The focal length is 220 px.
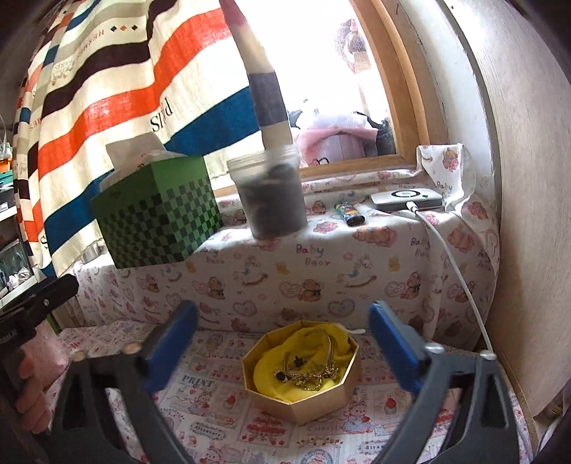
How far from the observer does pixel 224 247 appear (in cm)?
27.2

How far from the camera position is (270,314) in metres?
0.293

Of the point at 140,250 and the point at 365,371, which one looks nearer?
the point at 365,371

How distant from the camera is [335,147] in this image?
37.9 cm

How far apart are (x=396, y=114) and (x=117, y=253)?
529mm

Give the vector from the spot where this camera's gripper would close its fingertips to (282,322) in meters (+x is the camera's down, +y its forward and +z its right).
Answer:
(0.078, 0.166, -0.004)

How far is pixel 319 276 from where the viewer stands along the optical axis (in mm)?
252

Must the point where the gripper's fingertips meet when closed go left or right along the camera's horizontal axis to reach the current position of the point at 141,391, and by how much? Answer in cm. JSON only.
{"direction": "left", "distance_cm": 4.3}

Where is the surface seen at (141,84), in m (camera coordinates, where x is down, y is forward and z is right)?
(-0.317, 0.283, -0.289)

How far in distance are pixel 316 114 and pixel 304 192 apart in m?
0.181

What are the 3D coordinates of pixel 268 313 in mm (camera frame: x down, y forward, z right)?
(100, 292, -21)

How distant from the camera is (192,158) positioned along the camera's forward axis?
0.983 ft

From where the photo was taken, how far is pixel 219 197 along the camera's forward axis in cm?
39.0

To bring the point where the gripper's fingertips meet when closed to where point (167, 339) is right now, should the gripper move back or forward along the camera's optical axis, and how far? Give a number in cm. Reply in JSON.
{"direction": "back", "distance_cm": 6.0}

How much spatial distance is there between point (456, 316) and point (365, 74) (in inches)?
18.68

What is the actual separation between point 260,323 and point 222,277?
8.9 cm

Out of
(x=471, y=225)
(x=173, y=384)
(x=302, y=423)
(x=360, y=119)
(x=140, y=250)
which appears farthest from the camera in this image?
(x=360, y=119)

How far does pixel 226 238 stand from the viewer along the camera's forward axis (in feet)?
0.977

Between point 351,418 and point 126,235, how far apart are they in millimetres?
365

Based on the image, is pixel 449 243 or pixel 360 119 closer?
pixel 449 243

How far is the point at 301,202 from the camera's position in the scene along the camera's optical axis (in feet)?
0.890

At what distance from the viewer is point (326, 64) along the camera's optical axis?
13.25 inches

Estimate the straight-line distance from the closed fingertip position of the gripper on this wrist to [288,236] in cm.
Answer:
13.7

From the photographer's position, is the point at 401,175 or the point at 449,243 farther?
the point at 401,175

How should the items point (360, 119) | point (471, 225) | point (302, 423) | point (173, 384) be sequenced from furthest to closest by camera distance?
point (360, 119) > point (173, 384) > point (471, 225) > point (302, 423)

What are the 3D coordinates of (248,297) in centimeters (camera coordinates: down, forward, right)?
(7.6, 28.8, -4.8)

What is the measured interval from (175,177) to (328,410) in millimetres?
324
